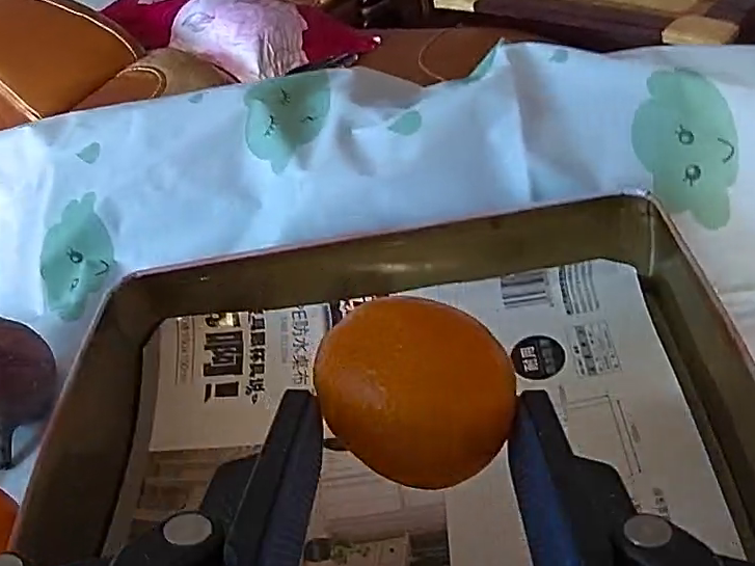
Question: To put a marker next to the big orange at <415, 388> on the side nearest the purple beet, should it go on the left or right of the big orange at <415, 388> in the photo?
Answer: left

Question: On a mirror-reversed display of this view, which side of the purple beet would the big orange at <415, 388> show up on, right or left?
Answer: left

Question: If a photographer sorted just the purple beet and the big orange at <415, 388> into near and far layers, would the big orange at <415, 388> go in the foreground or the background?
Answer: the foreground

Question: Which wording, farther from or closer to, turns 'the purple beet is ___ the lens than the big orange at <415, 388>' into a correct statement?
Answer: farther from

